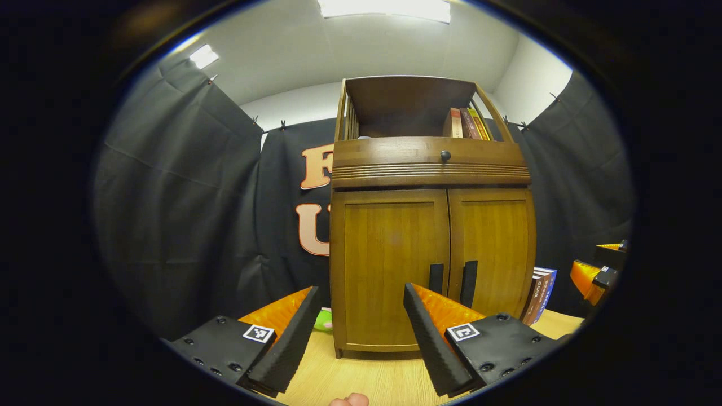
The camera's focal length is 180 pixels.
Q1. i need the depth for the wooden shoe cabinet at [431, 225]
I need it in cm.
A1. I'd estimate 39.6 cm.

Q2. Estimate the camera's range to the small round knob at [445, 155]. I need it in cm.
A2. Approximately 39.2 cm.

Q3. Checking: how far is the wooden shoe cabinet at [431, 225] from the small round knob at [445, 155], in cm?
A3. roughly 19.9 cm

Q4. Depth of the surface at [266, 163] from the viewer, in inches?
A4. Roughly 42.1 in.

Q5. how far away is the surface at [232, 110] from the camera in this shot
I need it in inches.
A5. Around 28.7 in.

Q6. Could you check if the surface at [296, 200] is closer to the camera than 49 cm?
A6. No.

